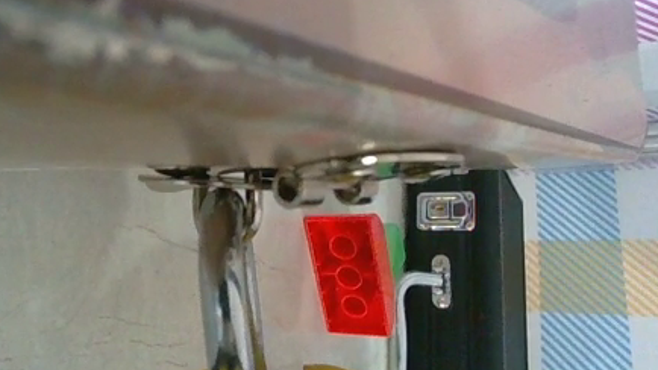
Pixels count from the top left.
Question: Judging by the image, how wide do you think the red block is, in millimeters? Just the number.
Answer: 35

